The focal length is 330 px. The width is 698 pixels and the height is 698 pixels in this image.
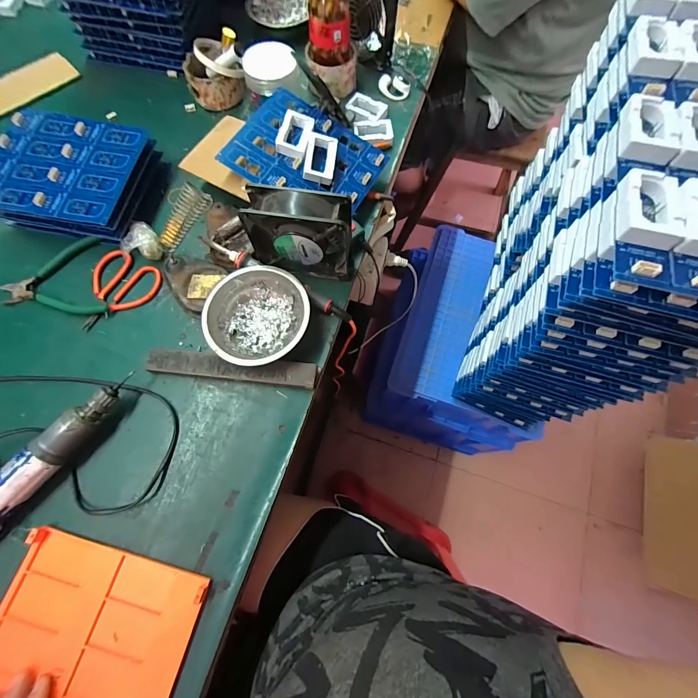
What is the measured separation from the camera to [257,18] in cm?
60.0

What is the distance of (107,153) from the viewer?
45.5cm

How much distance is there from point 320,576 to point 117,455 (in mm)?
289

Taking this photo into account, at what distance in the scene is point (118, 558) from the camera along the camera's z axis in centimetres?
35.6

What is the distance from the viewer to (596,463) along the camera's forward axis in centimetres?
118.4

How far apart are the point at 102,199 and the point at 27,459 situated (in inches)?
12.72

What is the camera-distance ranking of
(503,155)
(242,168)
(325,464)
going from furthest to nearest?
(325,464), (503,155), (242,168)

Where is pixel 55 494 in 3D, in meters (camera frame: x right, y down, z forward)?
(-0.332, 0.165, 0.379)

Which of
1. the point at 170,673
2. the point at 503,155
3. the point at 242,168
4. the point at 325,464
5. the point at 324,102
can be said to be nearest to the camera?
the point at 170,673

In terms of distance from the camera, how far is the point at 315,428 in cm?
100.5

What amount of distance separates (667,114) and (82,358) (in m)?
0.65

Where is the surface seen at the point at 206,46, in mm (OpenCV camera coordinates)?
(-231, -489, 541)

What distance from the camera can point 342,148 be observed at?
0.49 m

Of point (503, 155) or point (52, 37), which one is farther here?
point (503, 155)

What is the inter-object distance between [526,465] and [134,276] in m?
1.34

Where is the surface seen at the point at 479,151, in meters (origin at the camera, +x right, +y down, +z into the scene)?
(0.358, -0.543, 0.920)

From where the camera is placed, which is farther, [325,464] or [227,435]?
[325,464]

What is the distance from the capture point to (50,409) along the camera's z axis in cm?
42.5

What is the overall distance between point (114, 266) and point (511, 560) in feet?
4.66

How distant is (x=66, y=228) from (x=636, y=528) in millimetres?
1604

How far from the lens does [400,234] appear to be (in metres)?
1.39

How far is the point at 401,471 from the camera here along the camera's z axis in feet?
3.87

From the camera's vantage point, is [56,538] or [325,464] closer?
[56,538]
